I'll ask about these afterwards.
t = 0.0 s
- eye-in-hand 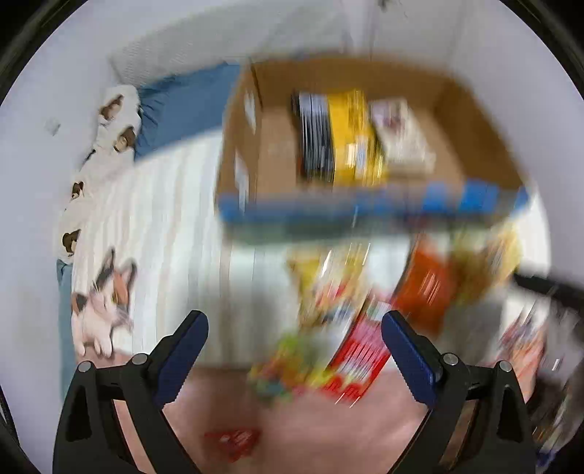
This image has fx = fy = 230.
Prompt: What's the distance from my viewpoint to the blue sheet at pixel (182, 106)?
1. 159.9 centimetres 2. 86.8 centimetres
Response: 2.

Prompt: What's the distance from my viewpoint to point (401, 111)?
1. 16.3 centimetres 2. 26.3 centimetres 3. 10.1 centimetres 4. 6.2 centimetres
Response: 2.

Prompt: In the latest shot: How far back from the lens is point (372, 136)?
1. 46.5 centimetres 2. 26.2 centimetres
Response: 2.

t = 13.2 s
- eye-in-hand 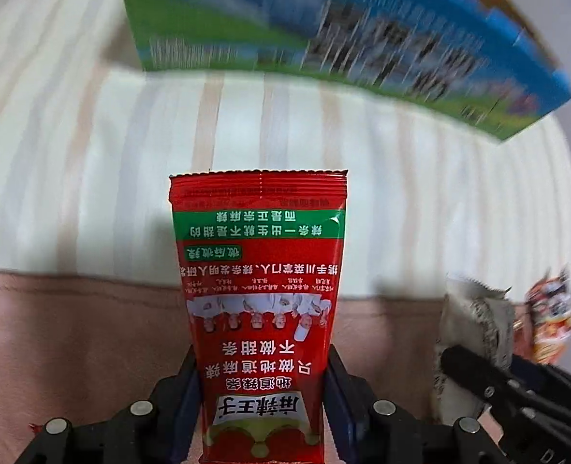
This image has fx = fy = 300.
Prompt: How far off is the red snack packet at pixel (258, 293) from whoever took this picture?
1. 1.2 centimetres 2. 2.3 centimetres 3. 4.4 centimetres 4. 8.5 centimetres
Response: 4.

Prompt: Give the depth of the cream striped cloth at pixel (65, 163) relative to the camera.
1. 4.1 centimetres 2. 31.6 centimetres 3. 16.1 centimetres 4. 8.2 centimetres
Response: 3.

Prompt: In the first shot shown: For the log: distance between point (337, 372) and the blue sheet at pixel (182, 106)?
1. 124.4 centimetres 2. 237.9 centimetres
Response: 1.

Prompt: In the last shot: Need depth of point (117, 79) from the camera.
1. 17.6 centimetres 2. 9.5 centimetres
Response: 1.

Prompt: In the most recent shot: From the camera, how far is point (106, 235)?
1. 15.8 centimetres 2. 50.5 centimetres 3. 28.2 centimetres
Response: 1.

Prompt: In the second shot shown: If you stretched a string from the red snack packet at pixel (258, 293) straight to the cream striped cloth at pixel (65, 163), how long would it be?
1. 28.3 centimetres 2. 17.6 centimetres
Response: 2.

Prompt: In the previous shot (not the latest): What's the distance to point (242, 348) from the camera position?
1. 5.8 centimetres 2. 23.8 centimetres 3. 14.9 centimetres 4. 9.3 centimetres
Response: 2.

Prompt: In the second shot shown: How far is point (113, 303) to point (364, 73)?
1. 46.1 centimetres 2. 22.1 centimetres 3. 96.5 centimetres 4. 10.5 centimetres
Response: 2.

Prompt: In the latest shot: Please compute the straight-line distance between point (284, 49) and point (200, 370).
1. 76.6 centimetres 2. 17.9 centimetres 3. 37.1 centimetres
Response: 2.

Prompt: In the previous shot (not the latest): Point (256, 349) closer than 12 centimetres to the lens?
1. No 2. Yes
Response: 1.

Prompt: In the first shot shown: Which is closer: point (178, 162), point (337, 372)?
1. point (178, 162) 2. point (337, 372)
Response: 2.

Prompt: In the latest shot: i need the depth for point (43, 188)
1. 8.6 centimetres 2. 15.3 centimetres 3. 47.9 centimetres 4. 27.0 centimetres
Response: 2.

